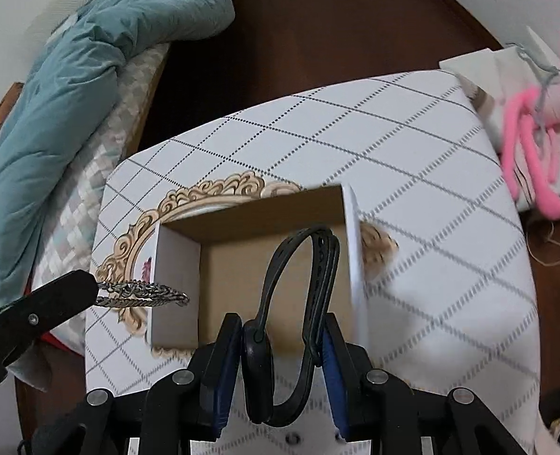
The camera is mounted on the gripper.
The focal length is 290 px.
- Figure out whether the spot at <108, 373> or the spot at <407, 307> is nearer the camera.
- the spot at <407, 307>
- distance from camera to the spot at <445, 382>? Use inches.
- about 7.4 in
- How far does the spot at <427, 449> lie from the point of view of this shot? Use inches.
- about 6.5 in
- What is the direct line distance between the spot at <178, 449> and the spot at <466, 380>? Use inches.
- about 9.3 in
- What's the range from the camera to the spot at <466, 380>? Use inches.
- about 7.1 in
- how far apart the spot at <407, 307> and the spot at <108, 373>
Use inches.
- about 15.1 in
